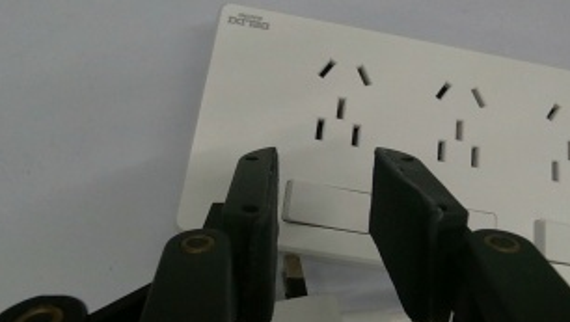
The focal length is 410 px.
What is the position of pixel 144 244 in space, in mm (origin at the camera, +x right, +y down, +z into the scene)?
(-52, 31, 149)

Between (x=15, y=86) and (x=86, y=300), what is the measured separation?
8.7cm

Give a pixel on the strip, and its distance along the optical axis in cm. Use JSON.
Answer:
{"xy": [479, 67], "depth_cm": 15.3}

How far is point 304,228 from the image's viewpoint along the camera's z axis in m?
0.13

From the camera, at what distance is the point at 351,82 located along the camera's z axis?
14.6cm

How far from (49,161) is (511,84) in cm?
17.7

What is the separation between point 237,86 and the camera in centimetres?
14.2

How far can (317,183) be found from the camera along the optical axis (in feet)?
0.44

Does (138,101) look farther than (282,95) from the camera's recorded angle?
Yes

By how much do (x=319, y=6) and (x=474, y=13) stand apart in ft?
0.24

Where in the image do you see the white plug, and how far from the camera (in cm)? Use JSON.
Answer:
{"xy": [304, 319], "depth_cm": 11.5}

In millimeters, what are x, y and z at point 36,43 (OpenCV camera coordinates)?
(-99, -47, 166)

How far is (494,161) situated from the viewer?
0.469 feet

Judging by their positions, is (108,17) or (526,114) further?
(108,17)

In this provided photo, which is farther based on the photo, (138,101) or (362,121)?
(138,101)

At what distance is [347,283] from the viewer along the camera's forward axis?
152 mm

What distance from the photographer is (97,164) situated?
0.15 m

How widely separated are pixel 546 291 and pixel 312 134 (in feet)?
0.30

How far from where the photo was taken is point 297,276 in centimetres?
13.3
